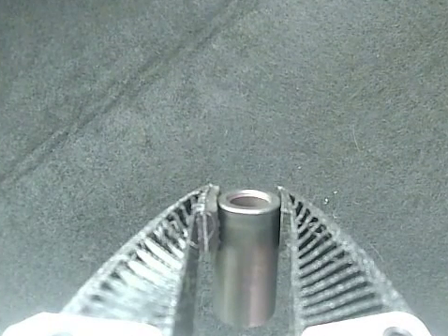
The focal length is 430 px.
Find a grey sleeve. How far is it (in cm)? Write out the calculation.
Location: (246, 257)
Edge pixels: (210, 257), (278, 260)
Apparent span = √((278 − 210)² + (260 − 257)²) = 68 px
Physical span ≈ 2.0 cm
Depth = focal length × physical span ÷ apparent span = 430 × 2.0 ÷ 68 = 12.6 cm
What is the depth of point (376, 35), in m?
0.204
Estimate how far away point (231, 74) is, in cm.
21.7
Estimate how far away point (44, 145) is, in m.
0.233
